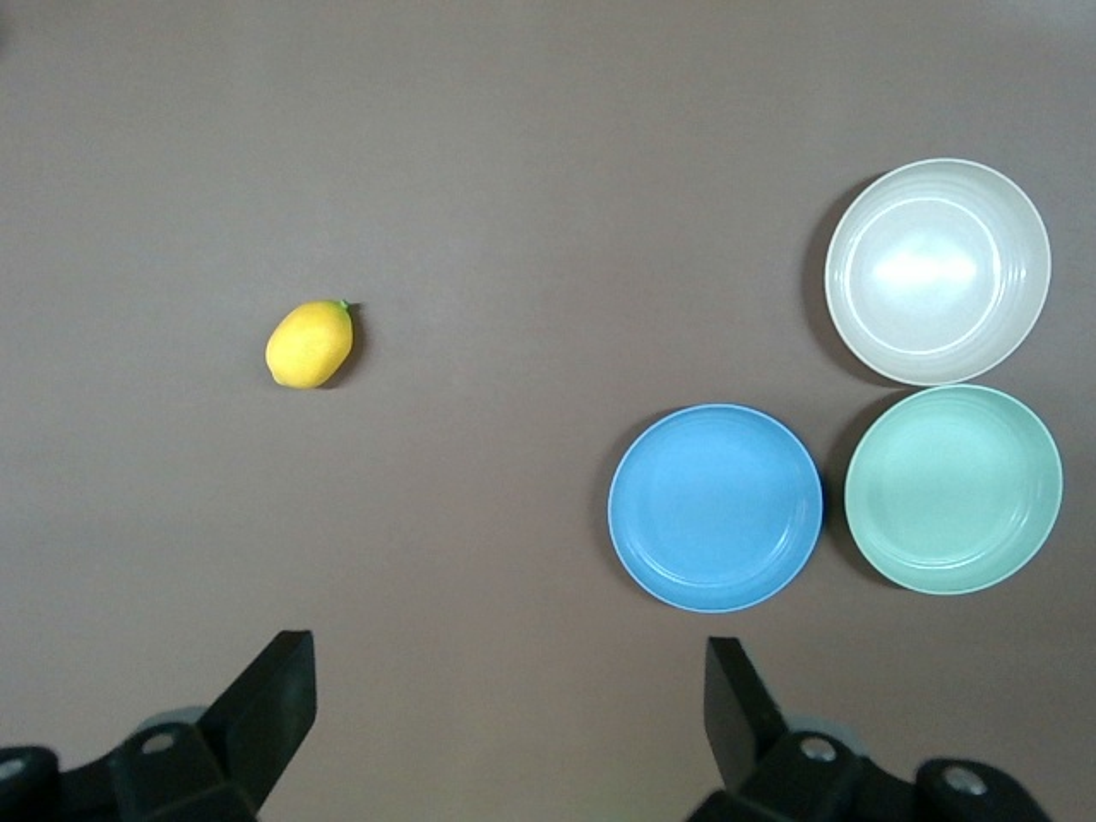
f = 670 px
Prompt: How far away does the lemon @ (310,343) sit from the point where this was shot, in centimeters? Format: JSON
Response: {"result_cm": 57.2}

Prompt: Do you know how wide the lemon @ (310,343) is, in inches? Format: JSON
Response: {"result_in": 2.8}

